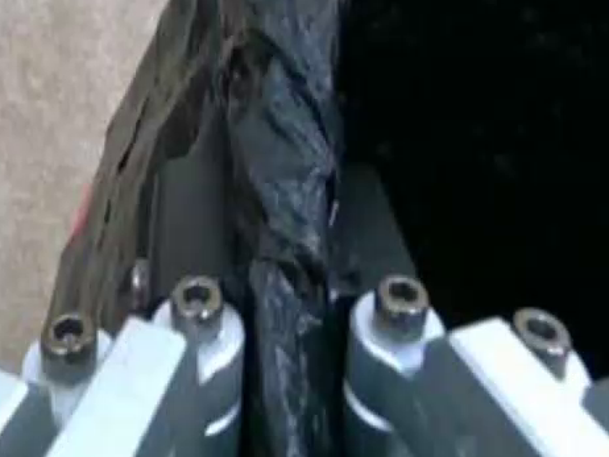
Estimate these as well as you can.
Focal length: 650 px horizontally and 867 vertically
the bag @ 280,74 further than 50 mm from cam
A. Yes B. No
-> A.
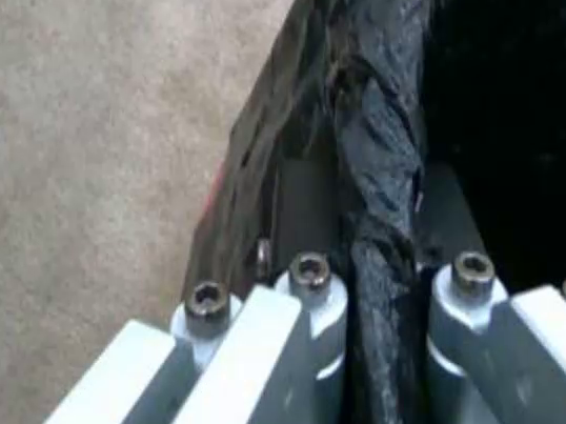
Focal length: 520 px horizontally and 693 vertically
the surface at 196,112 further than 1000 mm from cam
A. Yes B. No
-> B.
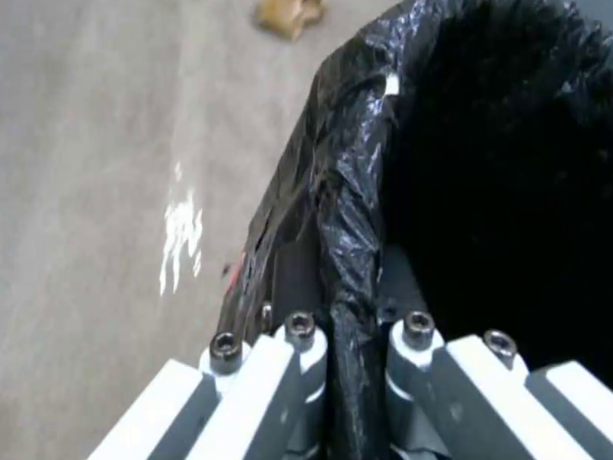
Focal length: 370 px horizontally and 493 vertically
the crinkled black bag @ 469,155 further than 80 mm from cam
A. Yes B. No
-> A.
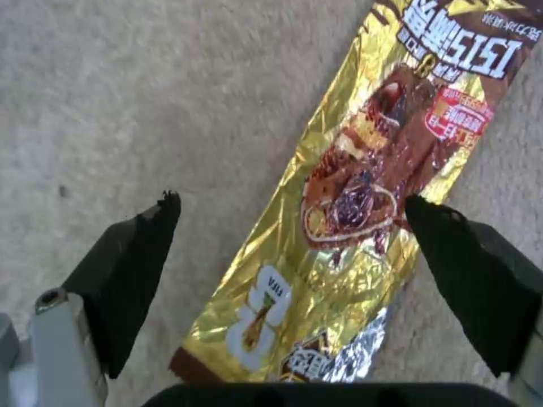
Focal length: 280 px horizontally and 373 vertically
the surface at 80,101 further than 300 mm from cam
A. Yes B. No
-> B.
